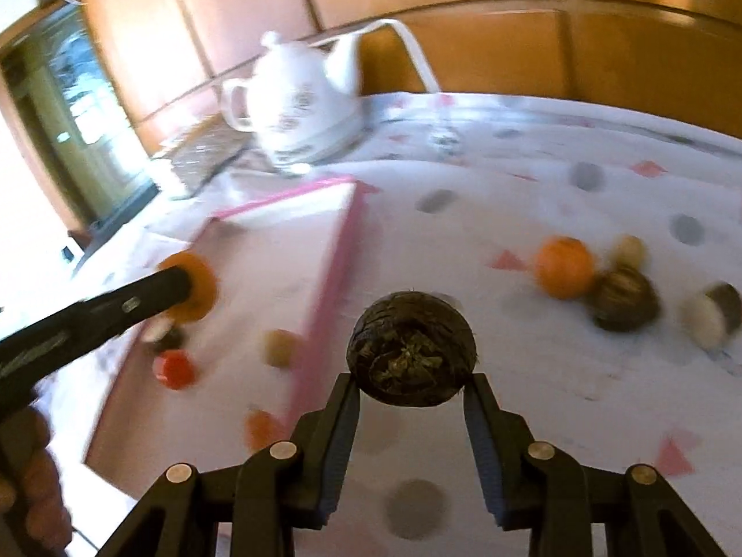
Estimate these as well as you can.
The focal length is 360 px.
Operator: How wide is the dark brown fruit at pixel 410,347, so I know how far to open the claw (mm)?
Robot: I'd put it at 41 millimetres.
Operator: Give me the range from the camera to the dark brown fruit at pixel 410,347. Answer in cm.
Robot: 11.1 centimetres, roughly.
